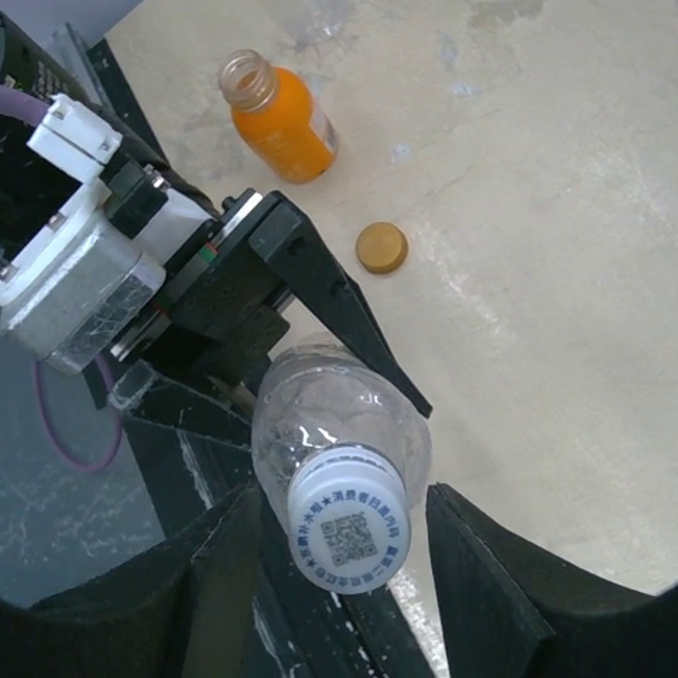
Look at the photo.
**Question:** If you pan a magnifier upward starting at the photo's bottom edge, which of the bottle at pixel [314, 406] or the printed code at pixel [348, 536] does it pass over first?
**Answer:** the printed code

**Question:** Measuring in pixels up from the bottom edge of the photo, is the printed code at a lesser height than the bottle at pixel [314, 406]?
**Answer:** yes

